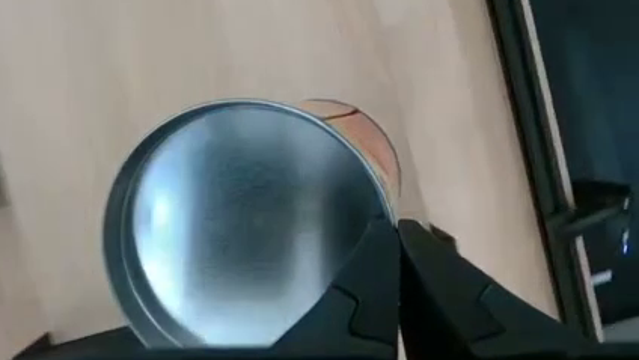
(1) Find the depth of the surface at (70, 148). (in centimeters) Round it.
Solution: 24 cm
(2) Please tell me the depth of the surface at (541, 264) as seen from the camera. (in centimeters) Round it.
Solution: 42 cm
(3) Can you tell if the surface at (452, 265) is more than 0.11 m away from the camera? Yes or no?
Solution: no
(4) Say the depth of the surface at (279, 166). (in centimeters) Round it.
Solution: 12 cm
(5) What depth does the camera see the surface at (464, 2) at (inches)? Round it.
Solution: 16 in
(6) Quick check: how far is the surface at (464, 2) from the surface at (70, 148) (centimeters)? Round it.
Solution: 32 cm
